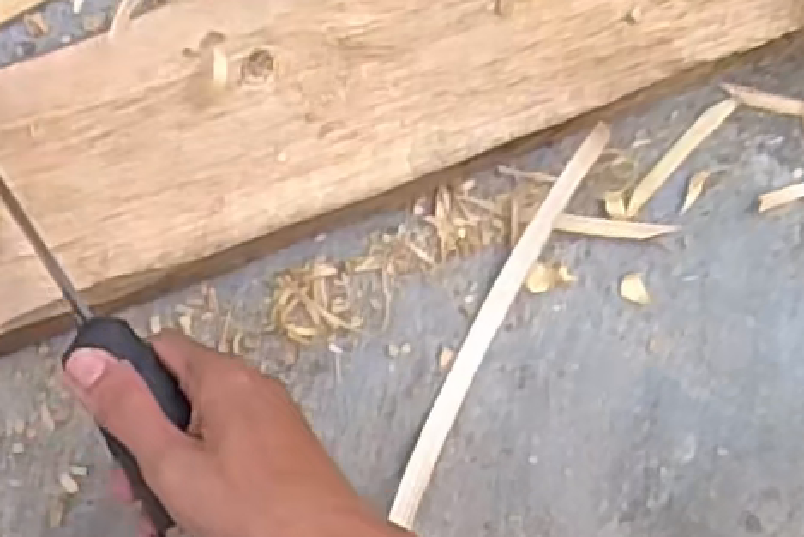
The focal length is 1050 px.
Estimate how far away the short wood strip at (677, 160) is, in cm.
57.7
